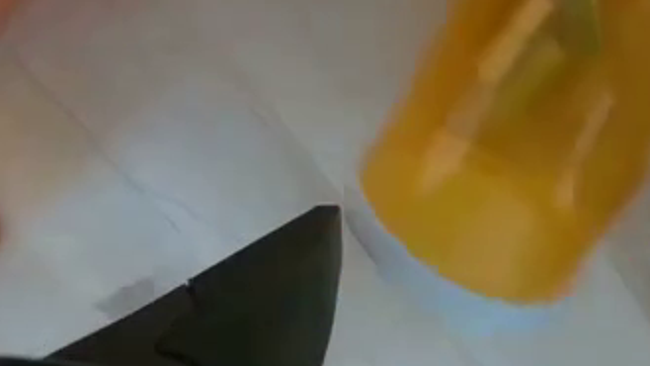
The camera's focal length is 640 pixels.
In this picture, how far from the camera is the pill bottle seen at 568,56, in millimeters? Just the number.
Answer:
108
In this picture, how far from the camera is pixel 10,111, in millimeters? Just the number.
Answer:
162
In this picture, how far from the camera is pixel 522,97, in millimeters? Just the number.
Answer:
114
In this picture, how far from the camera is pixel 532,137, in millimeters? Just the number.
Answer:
117
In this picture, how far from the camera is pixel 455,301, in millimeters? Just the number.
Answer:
157
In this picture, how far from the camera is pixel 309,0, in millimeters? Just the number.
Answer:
124
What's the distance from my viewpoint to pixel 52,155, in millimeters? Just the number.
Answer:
166
